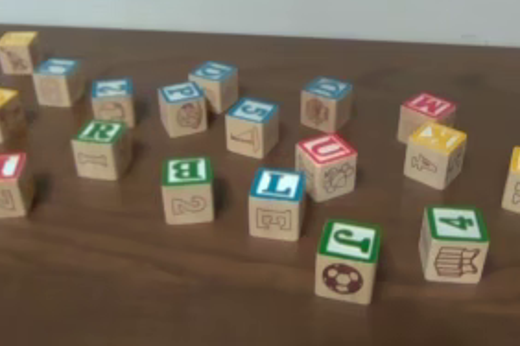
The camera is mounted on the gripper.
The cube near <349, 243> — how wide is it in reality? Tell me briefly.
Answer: For the cube near <349, 243>, the width is 1.2 inches.
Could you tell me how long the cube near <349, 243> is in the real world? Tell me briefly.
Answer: Lengthwise, the cube near <349, 243> comes in at around 1.6 inches.
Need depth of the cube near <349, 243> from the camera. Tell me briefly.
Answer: Relative to the camera, the cube near <349, 243> sits at a depth of 12.3 inches.
